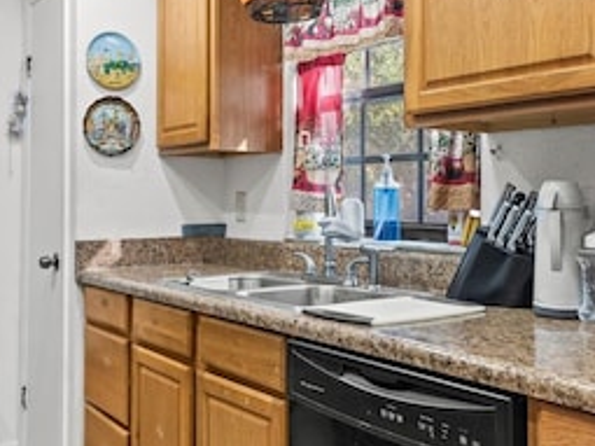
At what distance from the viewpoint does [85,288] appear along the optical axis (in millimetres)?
2898

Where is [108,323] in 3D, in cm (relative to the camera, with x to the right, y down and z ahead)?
(-70, 37, 270)

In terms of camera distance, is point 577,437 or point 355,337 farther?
point 355,337

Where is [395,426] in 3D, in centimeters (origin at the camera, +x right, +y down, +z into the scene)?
(19, 39, 145)

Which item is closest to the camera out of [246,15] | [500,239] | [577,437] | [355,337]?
[577,437]

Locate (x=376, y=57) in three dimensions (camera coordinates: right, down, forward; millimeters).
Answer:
(278, -591, 2618)

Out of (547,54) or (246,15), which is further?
(246,15)

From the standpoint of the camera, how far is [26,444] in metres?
3.41

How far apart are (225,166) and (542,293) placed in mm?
1831

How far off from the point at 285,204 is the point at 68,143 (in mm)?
912

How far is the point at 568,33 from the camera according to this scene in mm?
1556

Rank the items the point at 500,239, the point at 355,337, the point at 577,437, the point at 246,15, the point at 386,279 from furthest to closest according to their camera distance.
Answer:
the point at 246,15
the point at 386,279
the point at 500,239
the point at 355,337
the point at 577,437

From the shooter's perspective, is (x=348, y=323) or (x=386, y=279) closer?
(x=348, y=323)

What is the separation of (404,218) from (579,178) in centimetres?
72

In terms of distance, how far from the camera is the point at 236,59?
2854 mm

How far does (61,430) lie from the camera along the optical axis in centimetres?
297

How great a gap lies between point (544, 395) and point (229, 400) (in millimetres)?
1005

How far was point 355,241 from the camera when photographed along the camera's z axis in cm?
257

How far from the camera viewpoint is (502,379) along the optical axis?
4.14ft

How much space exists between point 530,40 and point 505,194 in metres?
0.52

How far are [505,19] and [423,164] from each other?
83 centimetres

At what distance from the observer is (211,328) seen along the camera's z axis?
2.07m

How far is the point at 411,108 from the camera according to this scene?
6.27ft
